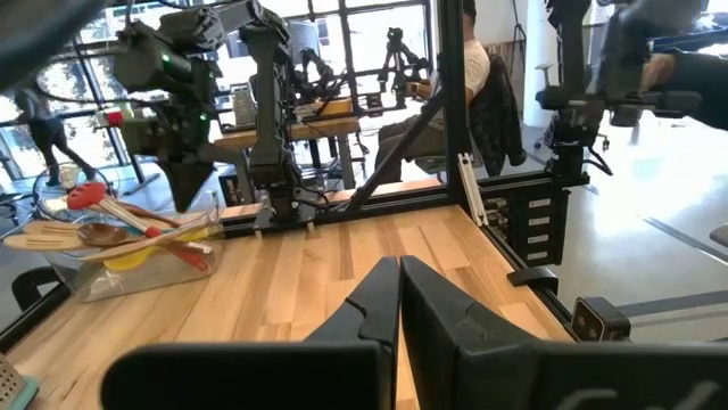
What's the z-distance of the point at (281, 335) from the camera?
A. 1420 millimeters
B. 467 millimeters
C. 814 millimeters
B
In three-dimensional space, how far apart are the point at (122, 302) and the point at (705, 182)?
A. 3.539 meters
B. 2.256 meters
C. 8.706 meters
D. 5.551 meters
A
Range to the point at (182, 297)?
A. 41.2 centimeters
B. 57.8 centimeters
B
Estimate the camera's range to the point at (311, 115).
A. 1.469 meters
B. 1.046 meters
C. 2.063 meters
C
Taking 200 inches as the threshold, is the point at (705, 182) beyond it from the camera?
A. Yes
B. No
B
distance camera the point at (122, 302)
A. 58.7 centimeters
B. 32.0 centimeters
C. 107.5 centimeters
A
